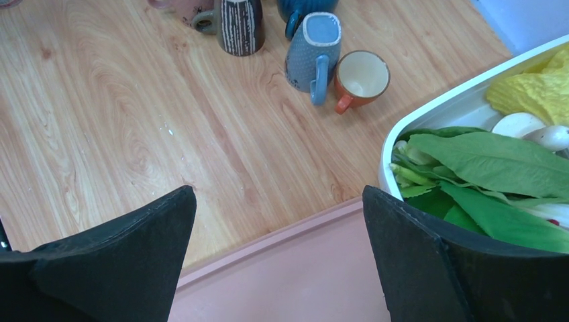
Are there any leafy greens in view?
Yes, there are.
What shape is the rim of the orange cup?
Round, like a circle
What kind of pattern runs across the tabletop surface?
Woodgrain
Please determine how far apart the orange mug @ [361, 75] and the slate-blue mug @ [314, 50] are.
6.9 cm.
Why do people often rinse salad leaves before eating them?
Rinsing helps wash away dirt, grit and small insects.
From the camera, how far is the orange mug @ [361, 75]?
34.4 cm.
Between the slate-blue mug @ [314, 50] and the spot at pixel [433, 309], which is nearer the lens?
The spot at pixel [433, 309].
